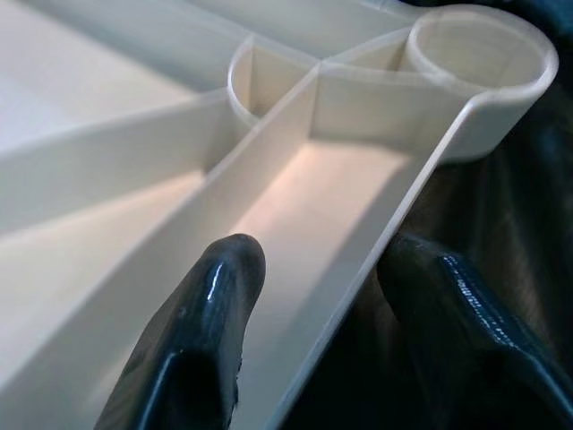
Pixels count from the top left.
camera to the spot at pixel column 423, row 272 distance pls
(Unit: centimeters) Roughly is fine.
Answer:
7 centimeters
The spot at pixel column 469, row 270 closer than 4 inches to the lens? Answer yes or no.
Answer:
Yes
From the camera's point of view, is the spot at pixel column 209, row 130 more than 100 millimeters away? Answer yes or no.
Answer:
Yes
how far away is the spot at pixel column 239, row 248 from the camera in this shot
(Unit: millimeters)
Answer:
83 millimeters
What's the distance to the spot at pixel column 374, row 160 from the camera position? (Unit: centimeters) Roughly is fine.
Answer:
15 centimeters
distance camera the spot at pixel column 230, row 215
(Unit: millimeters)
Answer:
133 millimeters
